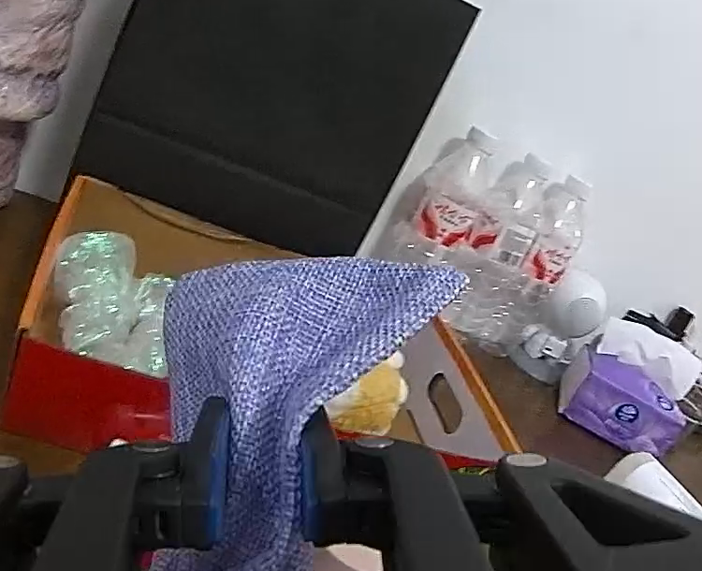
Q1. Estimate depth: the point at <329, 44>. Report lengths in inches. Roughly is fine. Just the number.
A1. 21

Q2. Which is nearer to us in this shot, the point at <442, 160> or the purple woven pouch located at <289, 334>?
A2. purple woven pouch located at <289, 334>

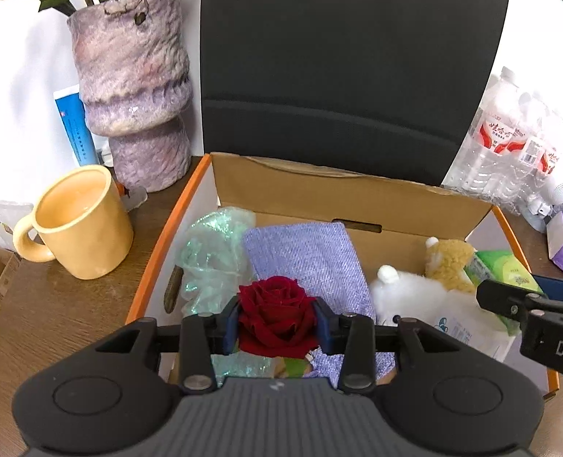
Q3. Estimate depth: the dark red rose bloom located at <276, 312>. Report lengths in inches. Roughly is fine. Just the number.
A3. 5

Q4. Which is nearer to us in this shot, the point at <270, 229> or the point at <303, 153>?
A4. point at <270, 229>

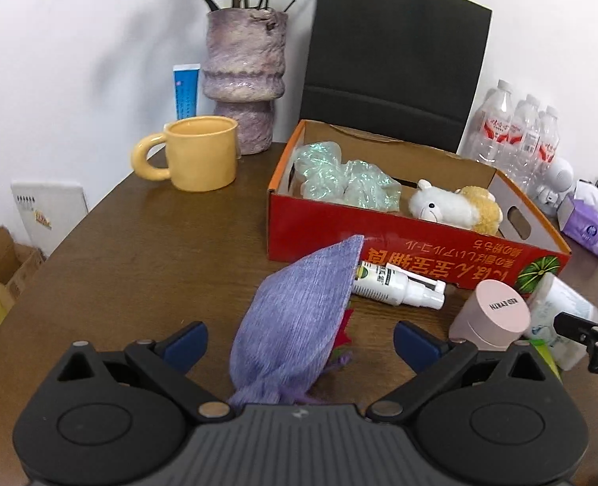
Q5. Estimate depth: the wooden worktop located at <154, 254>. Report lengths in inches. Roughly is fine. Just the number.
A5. 10

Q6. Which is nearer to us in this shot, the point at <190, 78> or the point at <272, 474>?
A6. point at <272, 474>

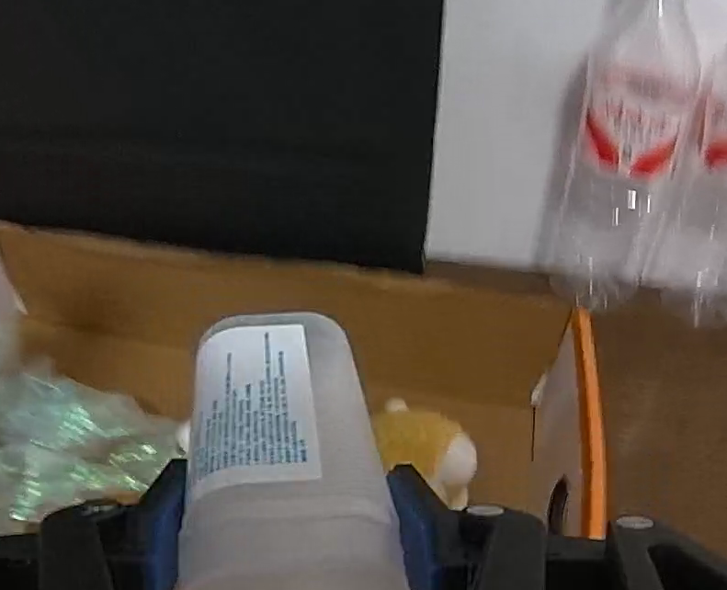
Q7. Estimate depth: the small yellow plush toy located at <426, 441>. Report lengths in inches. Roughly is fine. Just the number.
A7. 11

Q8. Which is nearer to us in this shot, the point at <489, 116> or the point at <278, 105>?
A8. point at <278, 105>

